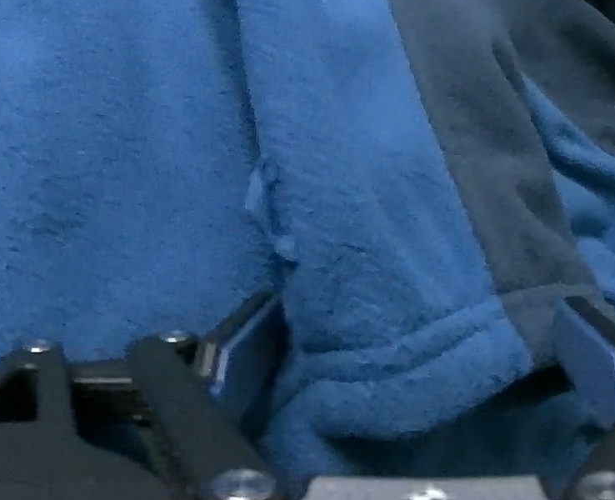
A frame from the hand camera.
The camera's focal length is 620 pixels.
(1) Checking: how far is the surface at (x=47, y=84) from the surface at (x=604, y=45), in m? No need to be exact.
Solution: 0.29 metres or so.
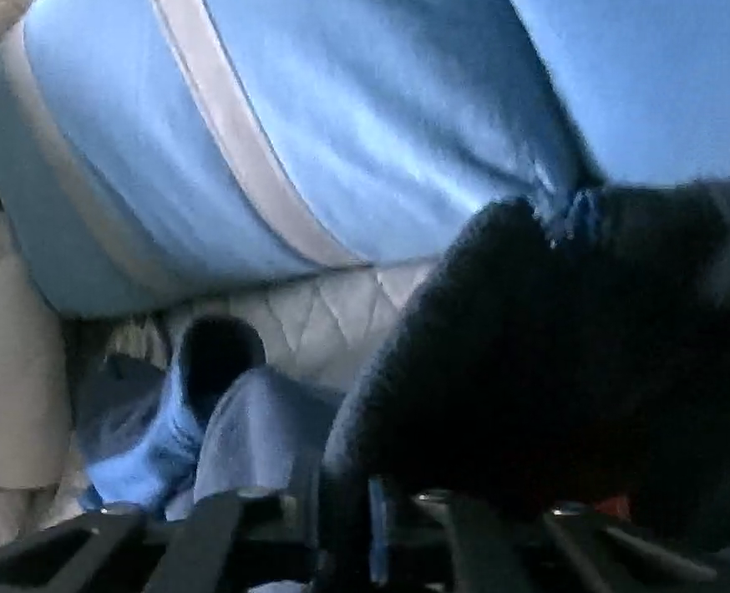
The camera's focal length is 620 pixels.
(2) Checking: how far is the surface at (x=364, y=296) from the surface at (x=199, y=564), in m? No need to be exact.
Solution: 0.41 metres or so.
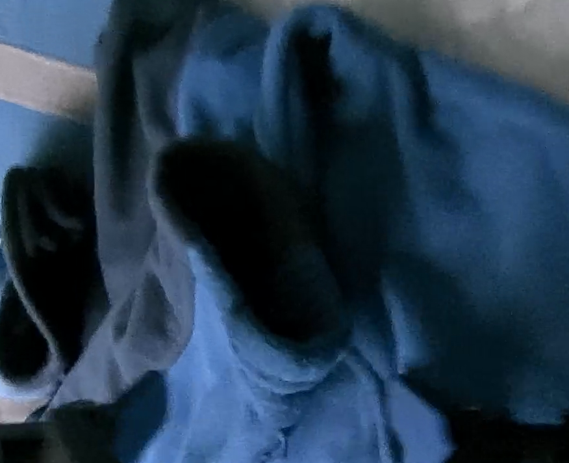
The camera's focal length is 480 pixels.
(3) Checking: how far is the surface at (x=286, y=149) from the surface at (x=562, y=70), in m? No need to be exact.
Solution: 0.11 metres or so.
